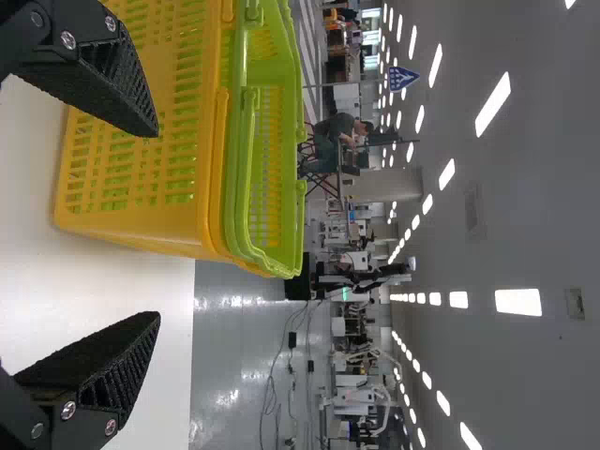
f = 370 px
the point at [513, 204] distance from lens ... 418 centimeters
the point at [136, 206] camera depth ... 33 centimeters
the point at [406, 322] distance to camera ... 877 centimeters
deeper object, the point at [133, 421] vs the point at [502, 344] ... the point at [502, 344]
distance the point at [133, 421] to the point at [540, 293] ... 412 centimeters
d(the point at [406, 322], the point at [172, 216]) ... 914 centimeters
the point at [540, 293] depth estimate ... 366 centimeters
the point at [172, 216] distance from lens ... 31 centimeters
